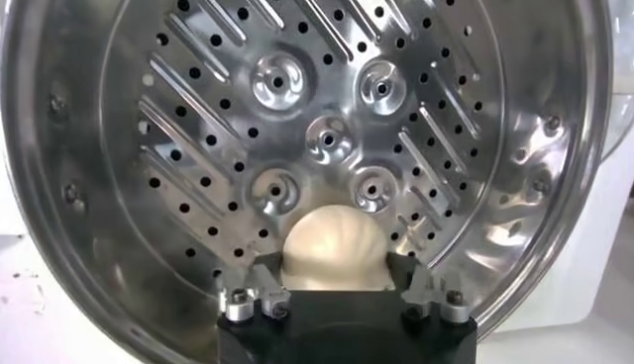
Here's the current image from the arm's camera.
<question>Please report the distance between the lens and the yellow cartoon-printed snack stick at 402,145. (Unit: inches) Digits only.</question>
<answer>Yellow cartoon-printed snack stick not visible.</answer>
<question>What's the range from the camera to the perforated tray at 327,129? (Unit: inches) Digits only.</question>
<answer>8.7</answer>
